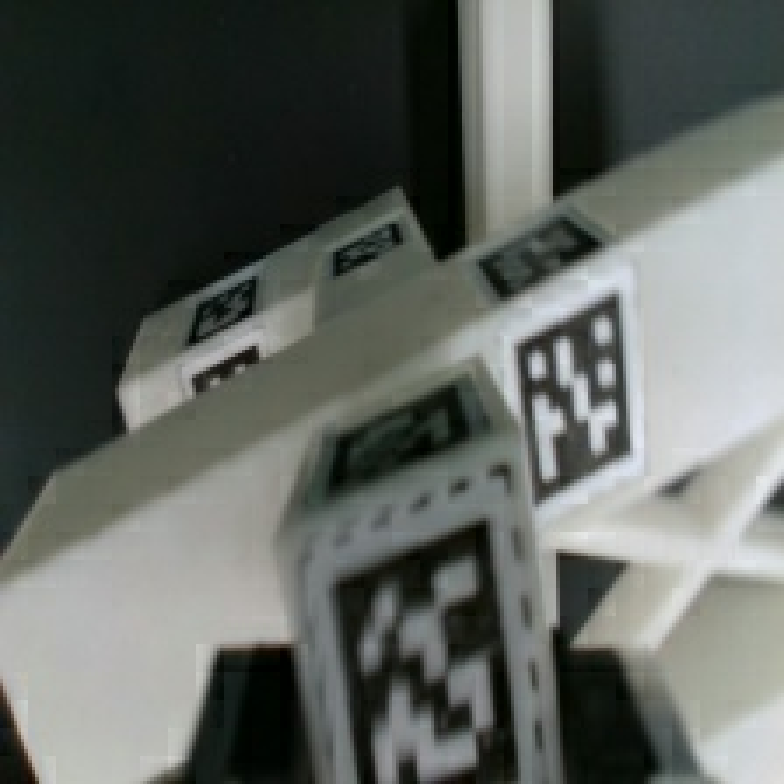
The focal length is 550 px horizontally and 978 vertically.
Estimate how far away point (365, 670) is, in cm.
6.7
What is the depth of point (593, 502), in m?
0.115
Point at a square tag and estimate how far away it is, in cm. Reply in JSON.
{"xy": [421, 631], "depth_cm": 6.7}
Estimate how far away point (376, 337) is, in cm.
11.6
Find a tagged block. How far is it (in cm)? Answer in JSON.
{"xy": [407, 544], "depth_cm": 6.7}
